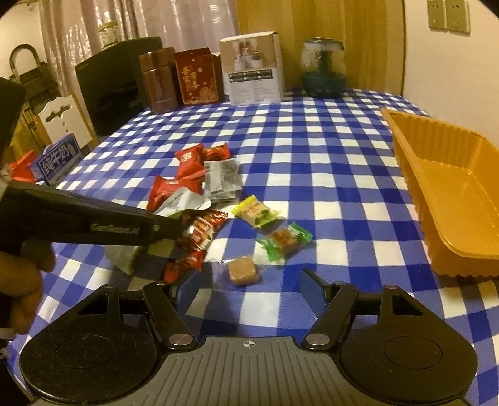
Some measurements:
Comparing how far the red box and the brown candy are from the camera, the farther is the red box.
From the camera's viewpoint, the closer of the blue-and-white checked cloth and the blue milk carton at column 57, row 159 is the blue-and-white checked cloth.
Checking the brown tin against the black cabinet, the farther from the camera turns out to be the black cabinet.
